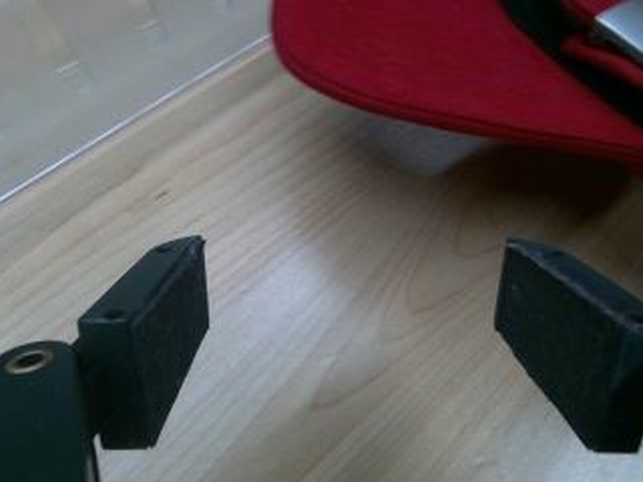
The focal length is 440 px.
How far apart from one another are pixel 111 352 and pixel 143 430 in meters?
0.016

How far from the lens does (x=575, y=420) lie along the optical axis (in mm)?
81

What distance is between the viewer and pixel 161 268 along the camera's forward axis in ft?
0.281

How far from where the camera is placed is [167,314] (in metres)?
0.081

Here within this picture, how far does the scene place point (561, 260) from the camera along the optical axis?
0.091 metres

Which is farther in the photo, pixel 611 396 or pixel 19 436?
pixel 611 396

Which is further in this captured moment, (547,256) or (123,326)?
(547,256)

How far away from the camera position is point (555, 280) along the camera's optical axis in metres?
0.085

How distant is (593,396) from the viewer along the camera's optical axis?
0.076m

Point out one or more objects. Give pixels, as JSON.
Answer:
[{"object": "cap", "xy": [491, 61]}]

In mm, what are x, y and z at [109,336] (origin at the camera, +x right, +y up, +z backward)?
(-33, -15, -67)

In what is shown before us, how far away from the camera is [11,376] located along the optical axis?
0.059m

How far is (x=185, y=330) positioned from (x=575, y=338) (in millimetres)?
75

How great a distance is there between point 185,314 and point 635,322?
0.266ft

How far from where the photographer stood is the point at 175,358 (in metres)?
0.084

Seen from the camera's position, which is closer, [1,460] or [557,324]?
[1,460]

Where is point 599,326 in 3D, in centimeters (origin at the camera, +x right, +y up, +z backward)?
(4.7, -1.5, -7.5)
